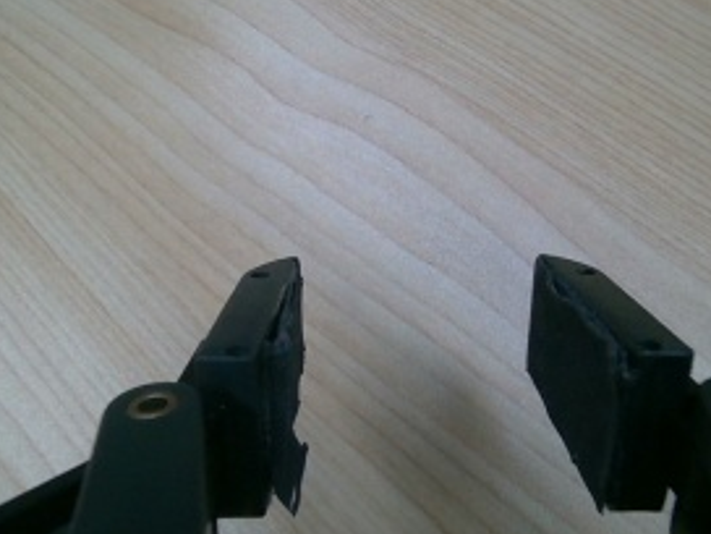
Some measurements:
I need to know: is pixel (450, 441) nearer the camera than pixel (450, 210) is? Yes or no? Yes
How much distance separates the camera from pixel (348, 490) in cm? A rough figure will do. The range from the camera to pixel (348, 490) is 12 cm.
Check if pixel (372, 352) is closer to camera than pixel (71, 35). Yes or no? Yes
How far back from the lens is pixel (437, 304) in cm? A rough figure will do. By my estimate, pixel (437, 304) is 13 cm from the camera.
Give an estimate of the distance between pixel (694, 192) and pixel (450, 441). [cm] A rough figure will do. The actual distance between pixel (694, 192) and pixel (450, 441) is close to 9 cm.
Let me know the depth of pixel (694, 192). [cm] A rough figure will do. In camera coordinates, pixel (694, 192) has a depth of 14 cm.
